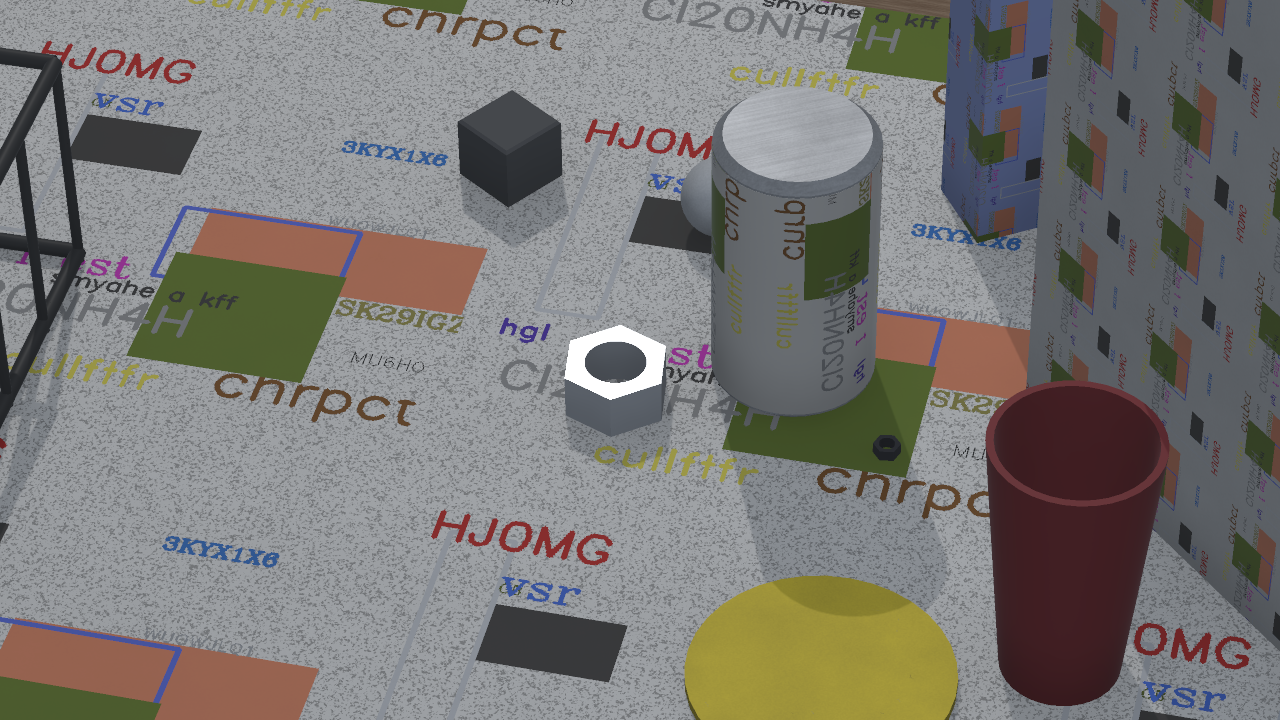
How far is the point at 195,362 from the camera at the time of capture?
1.772 metres

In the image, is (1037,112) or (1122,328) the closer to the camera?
(1122,328)

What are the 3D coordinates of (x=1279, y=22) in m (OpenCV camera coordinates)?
(0.217, -0.115, 1.486)

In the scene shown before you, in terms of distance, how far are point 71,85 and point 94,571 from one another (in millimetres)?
302

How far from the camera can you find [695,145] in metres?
1.871

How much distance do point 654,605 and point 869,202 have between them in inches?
6.92

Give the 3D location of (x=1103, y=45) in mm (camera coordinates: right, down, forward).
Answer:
(169, -114, 1591)

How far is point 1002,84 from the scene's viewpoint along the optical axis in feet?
5.799

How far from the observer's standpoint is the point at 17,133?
171.2 centimetres

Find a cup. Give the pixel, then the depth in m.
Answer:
[1070,532], 1.554 m

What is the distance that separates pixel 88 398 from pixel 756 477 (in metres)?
0.271

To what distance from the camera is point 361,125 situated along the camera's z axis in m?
1.883

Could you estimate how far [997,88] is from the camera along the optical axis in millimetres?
1768

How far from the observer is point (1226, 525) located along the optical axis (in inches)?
64.74

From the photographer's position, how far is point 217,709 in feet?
5.345

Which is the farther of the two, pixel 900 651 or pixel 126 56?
pixel 126 56

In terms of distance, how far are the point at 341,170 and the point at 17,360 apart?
0.177 m

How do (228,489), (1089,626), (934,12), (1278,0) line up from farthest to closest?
(934,12)
(228,489)
(1089,626)
(1278,0)
